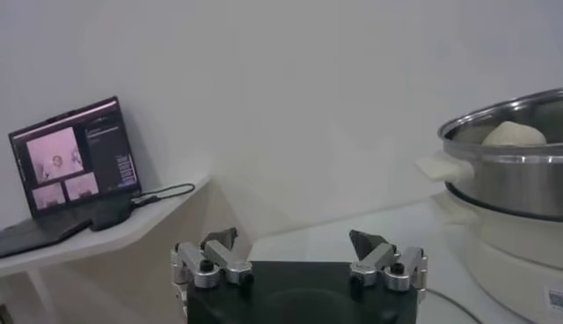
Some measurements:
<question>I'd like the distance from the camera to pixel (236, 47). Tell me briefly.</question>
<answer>Roughly 68.0 cm.</answer>
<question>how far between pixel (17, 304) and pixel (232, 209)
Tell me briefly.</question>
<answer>Looks like 86.3 cm.</answer>
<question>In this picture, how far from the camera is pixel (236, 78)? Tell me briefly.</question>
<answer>That's 69.8 cm.</answer>
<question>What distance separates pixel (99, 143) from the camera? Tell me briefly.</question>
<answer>The depth is 75.5 cm.</answer>
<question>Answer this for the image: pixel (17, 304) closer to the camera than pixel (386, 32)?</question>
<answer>no</answer>
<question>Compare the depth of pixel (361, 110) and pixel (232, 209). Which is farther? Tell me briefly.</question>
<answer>Pixel (232, 209) lies farther out.</answer>
